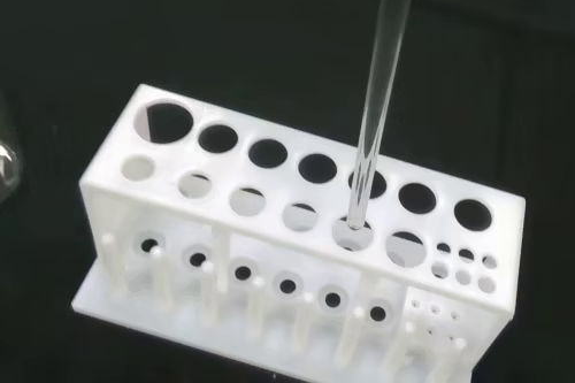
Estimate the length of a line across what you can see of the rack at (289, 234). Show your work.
Real size: about 22.7 cm
Edge pixels: (81, 189), (511, 318)
Size in the image = sqrt((511 - 81)^2 + (318 - 189)^2) = 449 px
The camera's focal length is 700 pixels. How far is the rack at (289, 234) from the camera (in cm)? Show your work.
Depth = focal length * real size / size in the image = 700 * 22.7 / 449 = 35.4 cm
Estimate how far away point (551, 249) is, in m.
0.484
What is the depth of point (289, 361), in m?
0.398
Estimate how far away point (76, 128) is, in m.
0.477
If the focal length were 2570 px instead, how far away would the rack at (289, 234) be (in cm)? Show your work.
Depth = focal length * real size / size in the image = 2570 * 22.7 / 449 = 129.9 cm
